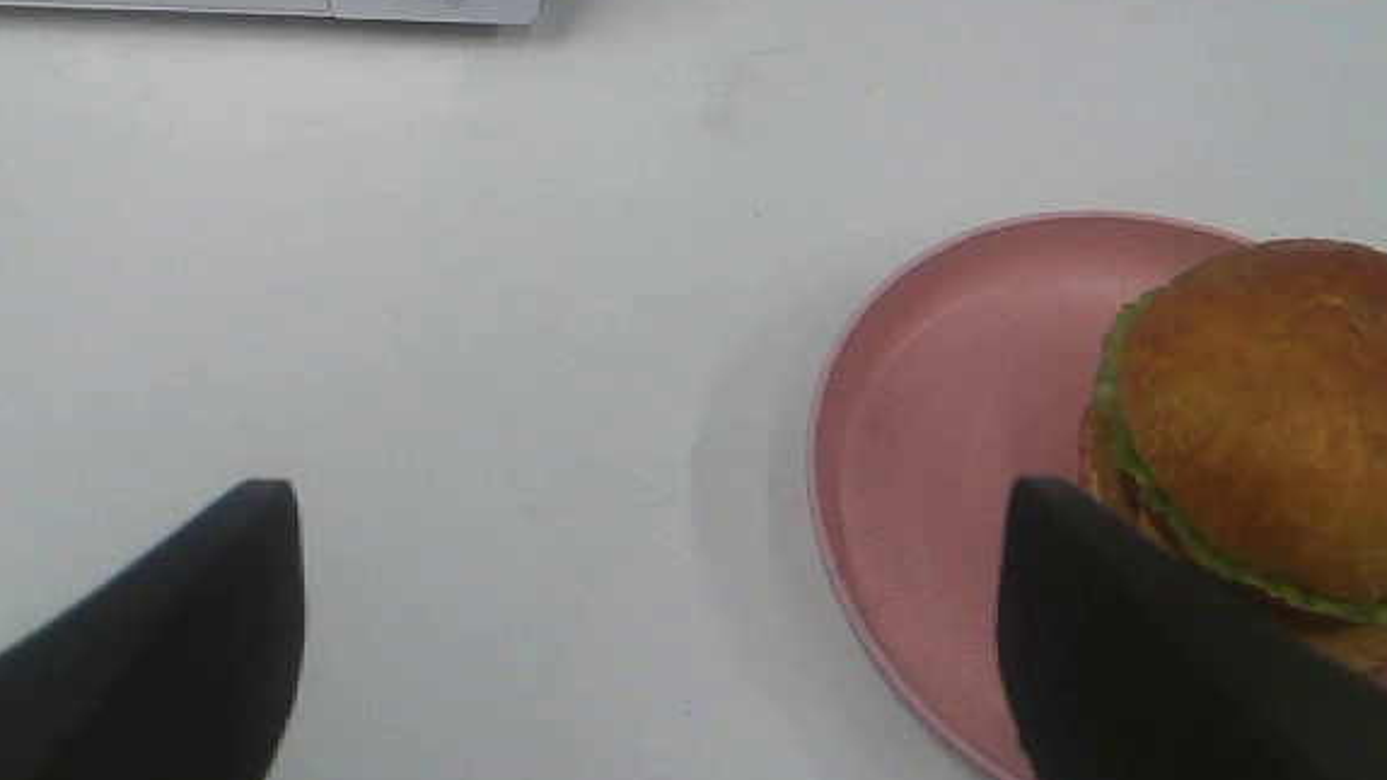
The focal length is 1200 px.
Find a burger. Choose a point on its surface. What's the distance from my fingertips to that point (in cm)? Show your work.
Where the fingertips would meet: pixel (656, 561), depth ≈ 12.0 cm
Burger: pixel (1277, 423), depth ≈ 29.6 cm
Forward = object depth - fingertip depth = 29.6 - 12.0 = 17.6 cm
Right of the fingertips ≈ 15.1 cm
Down from the fingertips ≈ 1.1 cm
Total distance = √(forward² + right² + down²) = √(17.6² + 15.1² + 1.1²) = 23.2 cm
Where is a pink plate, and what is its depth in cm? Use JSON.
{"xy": [960, 438], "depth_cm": 40.1}
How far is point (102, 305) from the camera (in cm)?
46.2
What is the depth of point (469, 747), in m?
0.350
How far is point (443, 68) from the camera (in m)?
0.540
